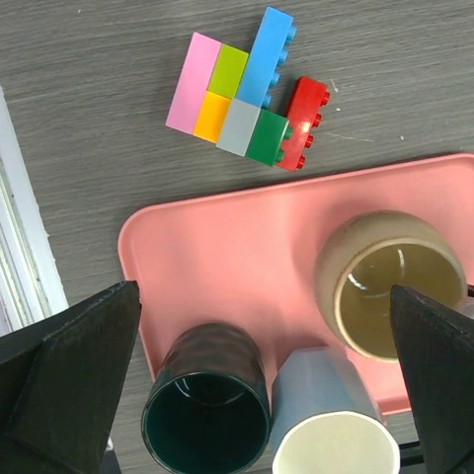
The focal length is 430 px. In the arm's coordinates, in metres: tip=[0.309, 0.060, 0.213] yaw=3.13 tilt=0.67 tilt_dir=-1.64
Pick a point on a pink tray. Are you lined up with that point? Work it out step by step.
Pink tray: pixel (219, 251)
Spot straight below the gripper: (255, 211)
Offset right in the picture: about -0.030 m
Offset up in the picture: about -0.033 m
Picture right, in the arm's axes = (cos(yaw), sin(yaw)) = (cos(3.13), sin(3.13)) = (-1.000, 0.012)
Picture up, in the arm's axes = (-sin(yaw), cos(yaw)) = (-0.012, -1.000)
Move = offset right * picture right + offset up * picture up = -0.030 * (-1.000, 0.012) + (-0.033) * (-0.012, -1.000) = (0.030, 0.033) m
New position = tip + move = (0.309, 0.060) + (0.030, 0.033) = (0.339, 0.093) m
Distance to move = sqrt(0.030^2 + 0.033^2) = 0.045 m
Lined up (within 0.02 m)? 0.045 >= 0.02, so no
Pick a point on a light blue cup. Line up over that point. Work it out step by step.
Light blue cup: pixel (333, 438)
Spot straight below the gripper: (255, 211)
Offset right in the picture: about 0.047 m
Offset up in the picture: about -0.130 m
Picture right, in the arm's axes = (cos(yaw), sin(yaw)) = (cos(3.13), sin(3.13)) = (-1.000, 0.012)
Picture up, in the arm's axes = (-sin(yaw), cos(yaw)) = (-0.012, -1.000)
Move = offset right * picture right + offset up * picture up = 0.047 * (-1.000, 0.012) + (-0.130) * (-0.012, -1.000) = (-0.045, 0.131) m
New position = tip + move = (0.309, 0.060) + (-0.045, 0.131) = (0.264, 0.191) m
Distance to move = sqrt((-0.045)^2 + 0.131^2) = 0.139 m
Already lined up (within 0.02 m)? 0.139 >= 0.02, so no
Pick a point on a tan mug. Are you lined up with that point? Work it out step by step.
Tan mug: pixel (361, 251)
Spot straight below the gripper: (255, 211)
Offset right in the picture: about 0.067 m
Offset up in the picture: about -0.016 m
Picture right, in the arm's axes = (cos(yaw), sin(yaw)) = (cos(3.13), sin(3.13)) = (-1.000, 0.012)
Picture up, in the arm's axes = (-sin(yaw), cos(yaw)) = (-0.012, -1.000)
Move = offset right * picture right + offset up * picture up = 0.067 * (-1.000, 0.012) + (-0.016) * (-0.012, -1.000) = (-0.067, 0.017) m
New position = tip + move = (0.309, 0.060) + (-0.067, 0.017) = (0.242, 0.077) m
Distance to move = sqrt((-0.067)^2 + 0.017^2) = 0.069 m
Lined up (within 0.02 m)? 0.069 >= 0.02, so no
